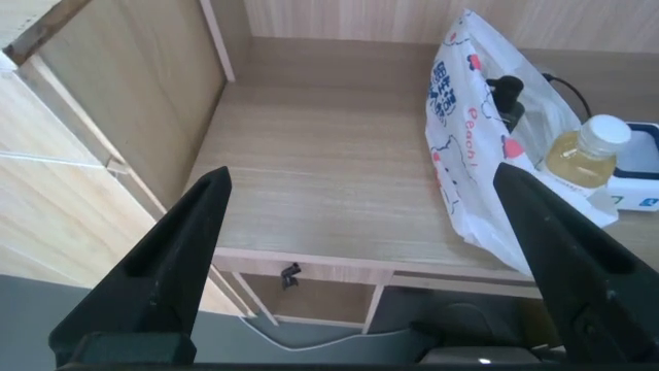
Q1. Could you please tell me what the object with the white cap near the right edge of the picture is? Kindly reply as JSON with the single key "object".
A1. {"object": "bottle"}

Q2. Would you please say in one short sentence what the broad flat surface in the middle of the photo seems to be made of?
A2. It seems to be made of wood or a wood-effect board.

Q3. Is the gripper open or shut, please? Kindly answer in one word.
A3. Open

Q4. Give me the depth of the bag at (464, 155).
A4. 39.3 cm

